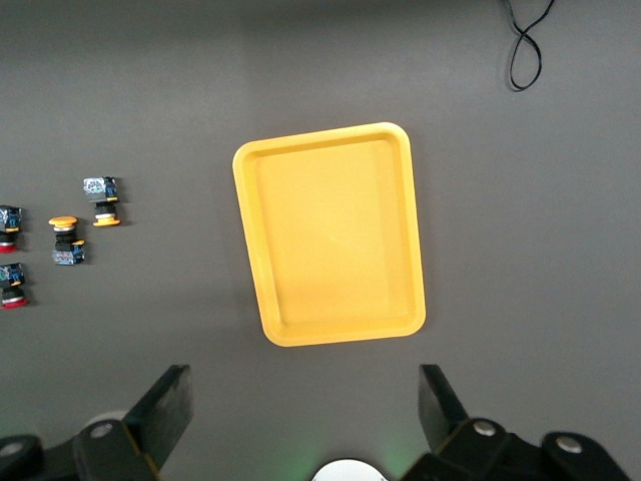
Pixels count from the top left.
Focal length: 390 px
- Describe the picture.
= An empty yellow tray lies on a grey surface, with four small button-like parts to its left, a black cable at the top right and black gripper jaws at the bottom.
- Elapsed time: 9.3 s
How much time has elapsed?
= 9.3 seconds
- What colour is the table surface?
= The surface is grey.
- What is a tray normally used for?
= Holding or carrying things
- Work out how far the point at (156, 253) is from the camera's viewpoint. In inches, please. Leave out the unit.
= 26
